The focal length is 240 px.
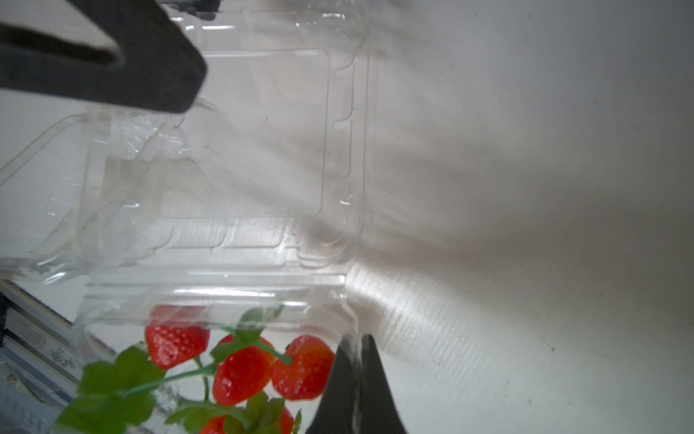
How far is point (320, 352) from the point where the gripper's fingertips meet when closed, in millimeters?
13

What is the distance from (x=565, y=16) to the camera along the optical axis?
0.12 metres

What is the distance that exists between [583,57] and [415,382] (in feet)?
0.64

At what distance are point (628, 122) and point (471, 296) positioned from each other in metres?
0.11

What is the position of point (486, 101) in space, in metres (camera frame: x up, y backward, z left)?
(0.057, -0.132, -0.075)

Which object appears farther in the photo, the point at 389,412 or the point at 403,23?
the point at 403,23

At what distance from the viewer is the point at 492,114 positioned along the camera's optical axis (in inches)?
5.19

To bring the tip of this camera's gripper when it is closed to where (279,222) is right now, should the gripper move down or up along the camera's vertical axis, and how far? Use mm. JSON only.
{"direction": "up", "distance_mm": 46}

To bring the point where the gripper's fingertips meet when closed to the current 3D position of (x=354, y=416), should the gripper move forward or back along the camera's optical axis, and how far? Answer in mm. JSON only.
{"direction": "back", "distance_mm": 25}

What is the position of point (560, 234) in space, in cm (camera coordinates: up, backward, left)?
(-1.0, -13.3, -11.6)

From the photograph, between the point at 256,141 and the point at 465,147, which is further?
the point at 256,141

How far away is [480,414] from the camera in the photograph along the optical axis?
153 millimetres

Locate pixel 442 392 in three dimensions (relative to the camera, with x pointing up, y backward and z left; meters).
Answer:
(-0.106, -0.156, -0.060)

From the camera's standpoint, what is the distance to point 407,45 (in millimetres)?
135

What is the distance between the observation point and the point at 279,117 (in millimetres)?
152

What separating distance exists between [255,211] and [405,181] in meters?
0.10

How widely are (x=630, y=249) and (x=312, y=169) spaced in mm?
178

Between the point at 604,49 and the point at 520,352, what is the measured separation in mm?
157

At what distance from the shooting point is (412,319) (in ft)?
0.51

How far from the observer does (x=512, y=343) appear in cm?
14.4

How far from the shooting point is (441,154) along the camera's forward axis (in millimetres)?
139

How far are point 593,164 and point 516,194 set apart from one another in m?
0.04

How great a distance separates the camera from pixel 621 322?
0.13 meters

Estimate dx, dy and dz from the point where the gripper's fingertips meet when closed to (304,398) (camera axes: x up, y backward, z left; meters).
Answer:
(-0.019, -0.004, 0.018)
